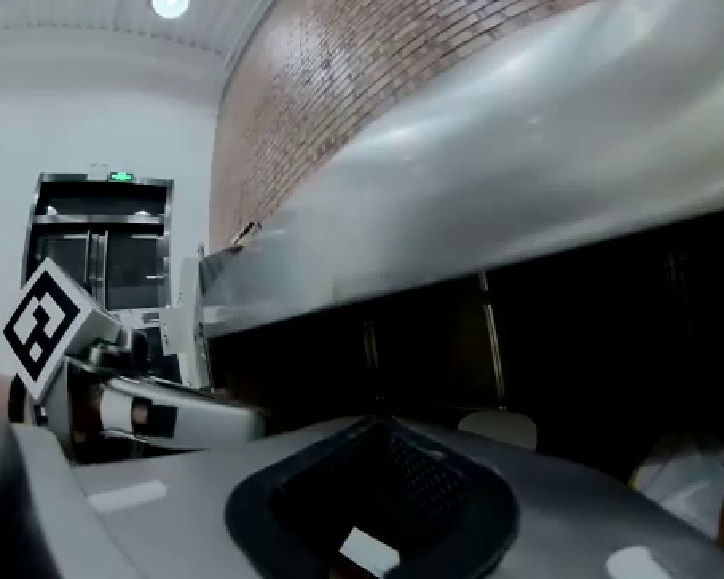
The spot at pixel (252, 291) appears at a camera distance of 0.208 m.
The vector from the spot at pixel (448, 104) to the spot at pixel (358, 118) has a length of 0.989 m.
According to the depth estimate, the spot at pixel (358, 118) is 0.850 m from the camera.
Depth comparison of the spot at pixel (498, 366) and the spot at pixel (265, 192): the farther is the spot at pixel (265, 192).
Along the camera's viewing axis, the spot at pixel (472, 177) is 0.069 m out.
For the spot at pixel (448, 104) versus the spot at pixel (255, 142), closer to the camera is the spot at pixel (448, 104).
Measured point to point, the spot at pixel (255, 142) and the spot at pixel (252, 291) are 2.025 m apart.
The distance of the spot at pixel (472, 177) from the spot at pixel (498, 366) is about 0.482 m.
